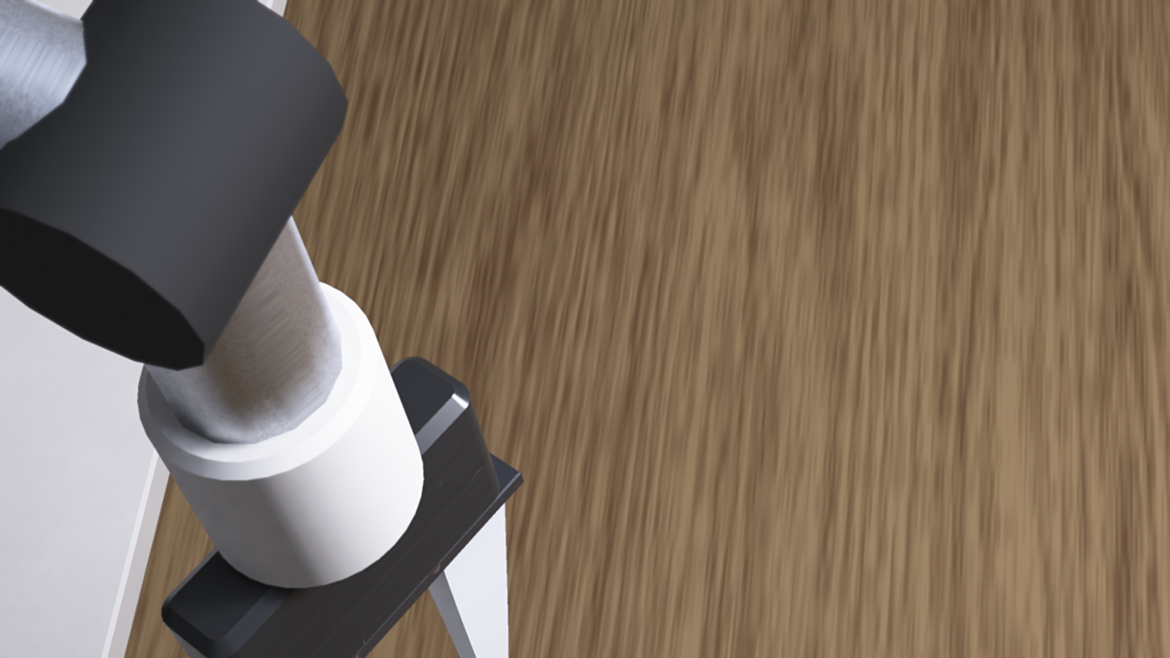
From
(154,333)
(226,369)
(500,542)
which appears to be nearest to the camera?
(154,333)

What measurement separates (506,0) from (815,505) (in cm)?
54.9

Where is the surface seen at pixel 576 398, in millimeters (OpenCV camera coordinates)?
(-7, 57, 1444)

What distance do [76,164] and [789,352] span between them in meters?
1.18

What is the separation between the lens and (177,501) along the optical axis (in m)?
1.40

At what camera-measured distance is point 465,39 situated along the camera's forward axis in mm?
1593

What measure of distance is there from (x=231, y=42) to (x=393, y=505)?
0.14m

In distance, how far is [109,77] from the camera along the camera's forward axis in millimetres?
324

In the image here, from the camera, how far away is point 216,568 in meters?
0.44

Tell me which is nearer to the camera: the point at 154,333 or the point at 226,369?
the point at 154,333

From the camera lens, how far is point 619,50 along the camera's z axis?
1.59 metres

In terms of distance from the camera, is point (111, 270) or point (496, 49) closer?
point (111, 270)

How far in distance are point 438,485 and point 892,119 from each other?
116.5 centimetres

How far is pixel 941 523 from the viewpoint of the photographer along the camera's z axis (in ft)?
4.62

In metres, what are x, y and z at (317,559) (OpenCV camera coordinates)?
(-0.064, 0.055, 0.421)

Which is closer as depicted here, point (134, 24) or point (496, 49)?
point (134, 24)

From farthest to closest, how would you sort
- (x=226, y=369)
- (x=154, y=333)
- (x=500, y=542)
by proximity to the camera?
(x=500, y=542)
(x=226, y=369)
(x=154, y=333)

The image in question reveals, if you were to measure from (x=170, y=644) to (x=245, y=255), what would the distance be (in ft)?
3.52

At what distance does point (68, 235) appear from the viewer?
31.0 centimetres

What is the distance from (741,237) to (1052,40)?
360 mm

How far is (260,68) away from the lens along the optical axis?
332mm

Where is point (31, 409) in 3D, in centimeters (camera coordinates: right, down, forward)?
(-24.5, 3.6, 78.2)

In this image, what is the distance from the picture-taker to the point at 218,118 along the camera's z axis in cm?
32.6
